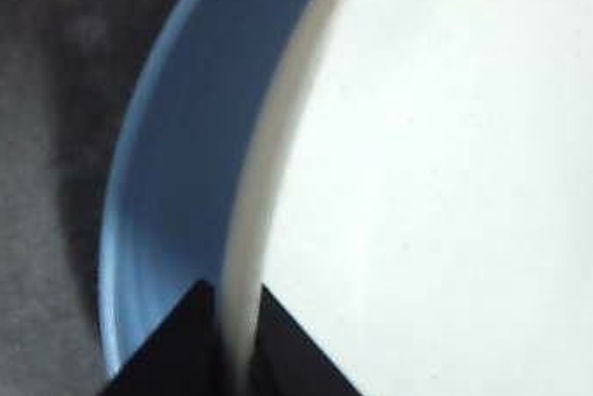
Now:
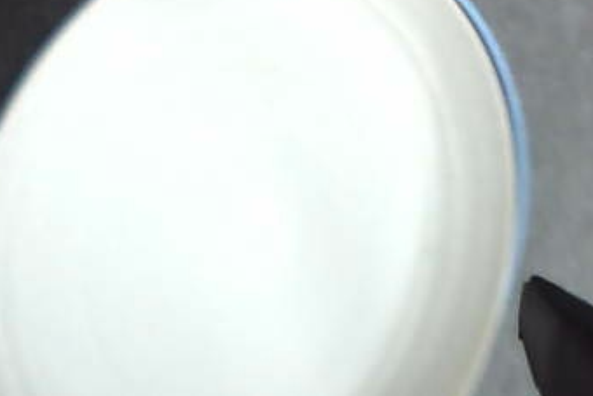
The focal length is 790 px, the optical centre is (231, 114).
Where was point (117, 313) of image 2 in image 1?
hidden
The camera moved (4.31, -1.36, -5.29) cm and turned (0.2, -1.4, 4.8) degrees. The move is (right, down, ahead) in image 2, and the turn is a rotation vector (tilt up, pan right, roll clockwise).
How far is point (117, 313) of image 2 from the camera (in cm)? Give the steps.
In image 1: hidden, so can't triangulate
Estimated depth ~ 24.0 cm
